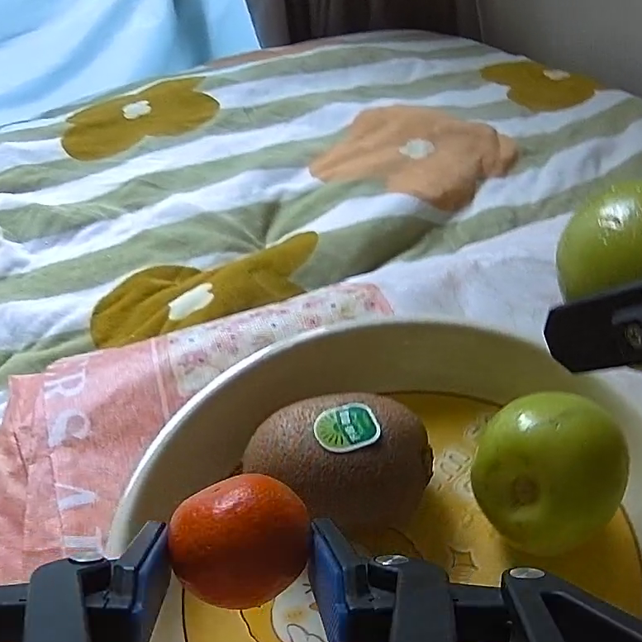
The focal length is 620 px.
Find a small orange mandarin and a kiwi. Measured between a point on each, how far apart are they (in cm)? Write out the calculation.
Small orange mandarin: at (239, 539), depth ~ 12.9 cm
Kiwi: at (336, 463), depth ~ 19.0 cm
Difference across the image ~ 3.2 cm
Depth difference = 19.0 - 12.9 = 6.1 cm
Total distance = sqrt(difference across the image**2 + depth difference**2) = sqrt(3.2**2 + 6.1**2) = 6.9 cm
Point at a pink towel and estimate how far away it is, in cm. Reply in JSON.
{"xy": [72, 434], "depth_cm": 25.6}
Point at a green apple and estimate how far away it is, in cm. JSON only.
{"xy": [551, 475], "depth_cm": 16.2}
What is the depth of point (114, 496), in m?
0.232
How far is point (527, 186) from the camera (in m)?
0.686
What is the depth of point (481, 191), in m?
0.697
